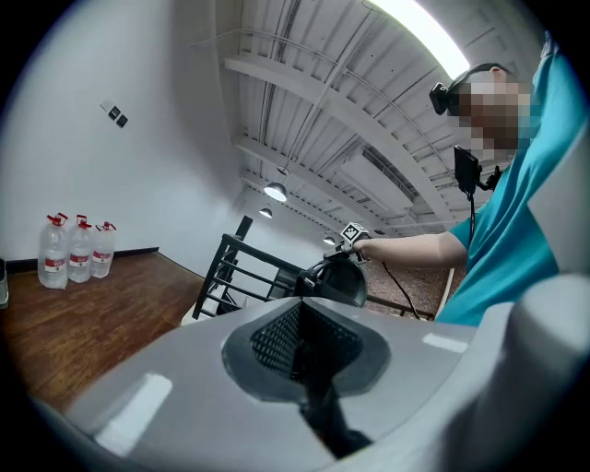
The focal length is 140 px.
Prompt: Let me know the depth of the surface at x=255, y=323. (in cm)
Response: 6.4

Prompt: What is the Euclidean distance between the surface at x=285, y=311 and the surface at x=419, y=294 (cm)?
Response: 416.6

Prompt: Estimate how far from the lens the surface at x=416, y=152 is. (in cm)
Response: 161.6

Prompt: Straight-line distance, the surface at x=263, y=338 to the surface at x=291, y=338 (cm)?
Response: 3.1

Prompt: Need depth of the surface at x=291, y=338 from the camera. (in cm)
Response: 8.2

Prompt: Compute the depth of the surface at x=285, y=311 in camera coordinates. (in cm)
Response: 7.9

Prompt: Which one's nearer, the surface at x=419, y=294 or the surface at x=339, y=328?
Response: surface at x=339, y=328

Prompt: Looking at this photo, what's the depth of the surface at x=263, y=338 (cm)?
Response: 6.1

